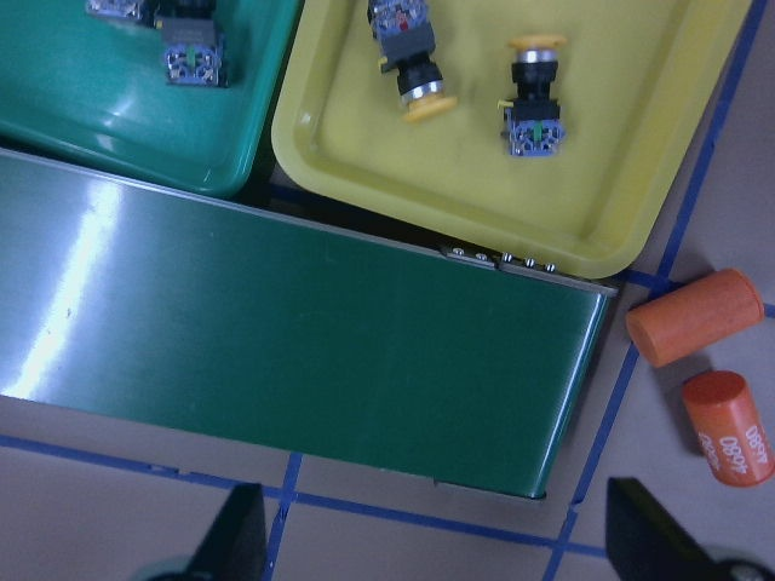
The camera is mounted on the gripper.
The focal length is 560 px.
Query: Would the jaws have to travel up or down in the wrist-cam image to be aimed directly at the shallow green plastic tray located at (x=87, y=96)?
A) down B) up
Result: B
Query: Does the shallow green plastic tray located at (x=87, y=96) appear on the left or right relative to the tool tip?
A) left B) right
Result: A
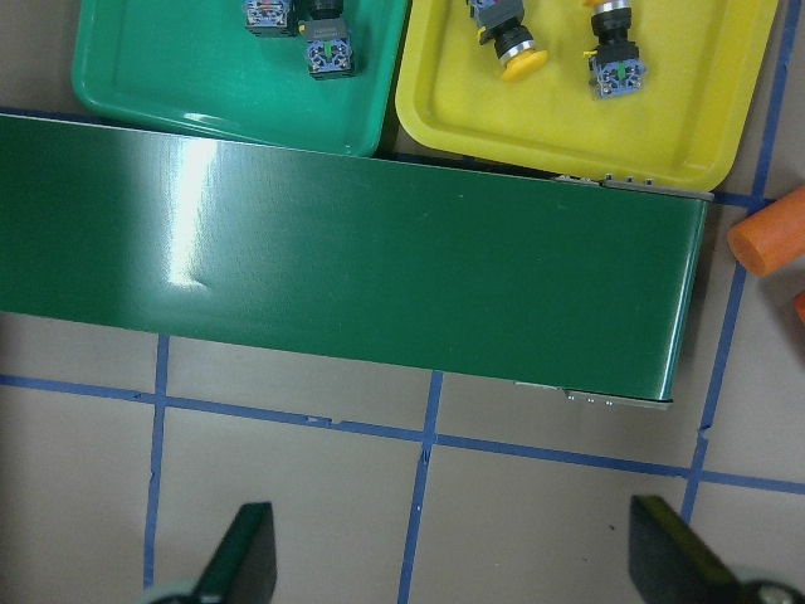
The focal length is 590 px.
Query: Would the jaws have to travel up or down in the wrist-cam image to be aimed directly at the long dark-green conveyor belt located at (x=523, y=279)?
A) up B) down
Result: A
Query: Does the long dark-green conveyor belt appear on the left or right relative to the tool tip?
A) right B) left
Result: A
